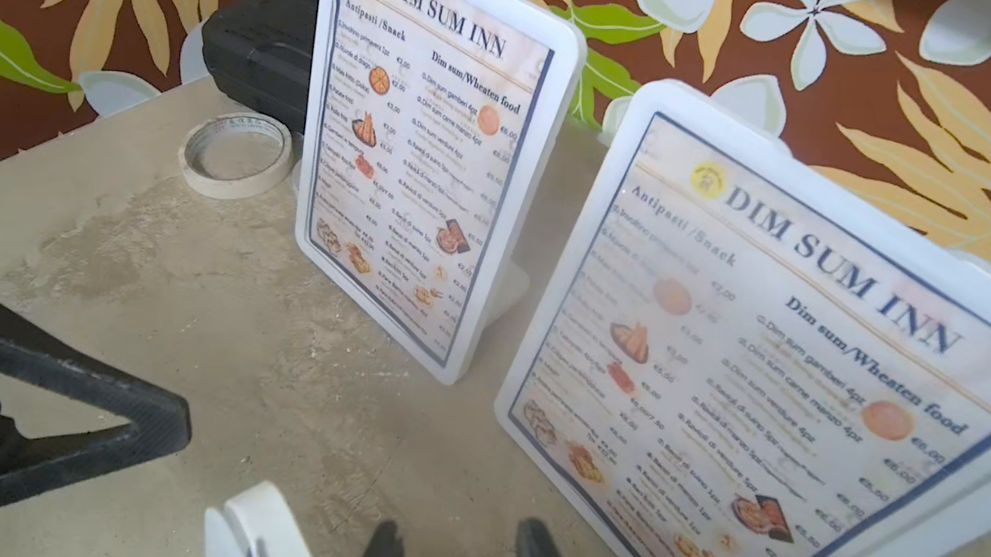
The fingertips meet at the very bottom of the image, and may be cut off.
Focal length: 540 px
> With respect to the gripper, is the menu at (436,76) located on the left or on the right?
Left.
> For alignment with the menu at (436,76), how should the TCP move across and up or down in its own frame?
1.3 cm left, then 3.5 cm up.
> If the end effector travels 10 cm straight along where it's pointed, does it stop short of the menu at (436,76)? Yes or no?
Yes.
